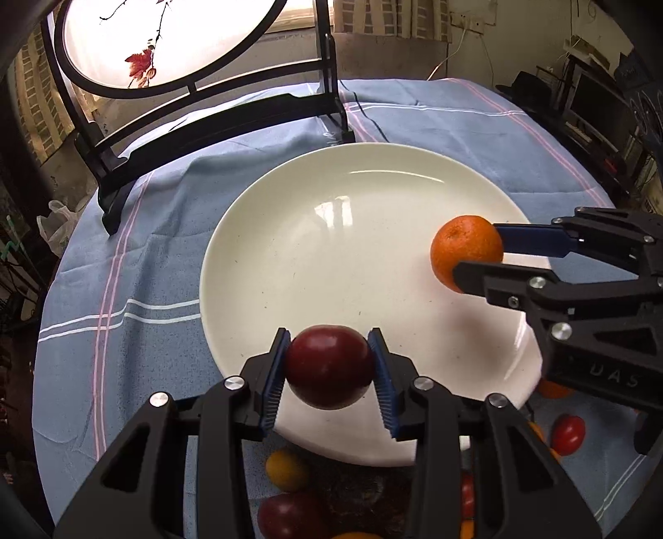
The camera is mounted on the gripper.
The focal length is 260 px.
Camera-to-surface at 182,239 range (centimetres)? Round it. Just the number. 22
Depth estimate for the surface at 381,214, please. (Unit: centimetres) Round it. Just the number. 21
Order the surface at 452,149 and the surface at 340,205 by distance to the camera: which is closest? surface at 340,205
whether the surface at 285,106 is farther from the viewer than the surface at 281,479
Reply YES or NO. YES.
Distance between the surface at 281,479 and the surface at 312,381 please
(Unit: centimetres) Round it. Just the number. 7
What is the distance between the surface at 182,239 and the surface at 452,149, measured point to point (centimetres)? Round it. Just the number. 34
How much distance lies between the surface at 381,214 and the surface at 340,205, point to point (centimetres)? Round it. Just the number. 4
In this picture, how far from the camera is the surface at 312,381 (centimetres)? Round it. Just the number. 9
